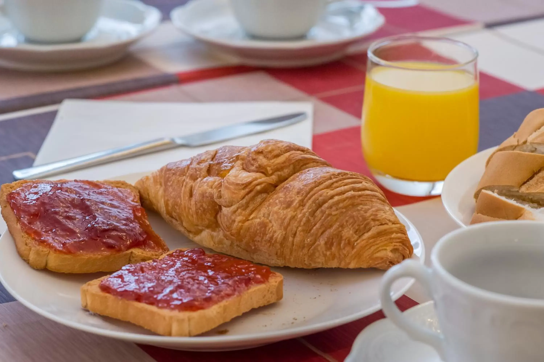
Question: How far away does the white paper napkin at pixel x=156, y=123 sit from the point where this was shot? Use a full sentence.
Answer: The depth of the white paper napkin at pixel x=156, y=123 is 74.8 cm.

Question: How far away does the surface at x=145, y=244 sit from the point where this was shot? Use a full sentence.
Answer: The depth of the surface at x=145, y=244 is 52.4 cm.

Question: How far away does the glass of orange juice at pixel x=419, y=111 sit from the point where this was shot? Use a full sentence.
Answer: The depth of the glass of orange juice at pixel x=419, y=111 is 62.2 cm.

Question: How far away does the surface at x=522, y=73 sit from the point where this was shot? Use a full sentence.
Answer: The depth of the surface at x=522, y=73 is 84.6 cm.

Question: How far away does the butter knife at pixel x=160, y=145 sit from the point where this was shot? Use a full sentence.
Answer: The depth of the butter knife at pixel x=160, y=145 is 69.4 cm.

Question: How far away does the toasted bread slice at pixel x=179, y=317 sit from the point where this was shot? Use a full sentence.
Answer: The depth of the toasted bread slice at pixel x=179, y=317 is 45.1 cm.

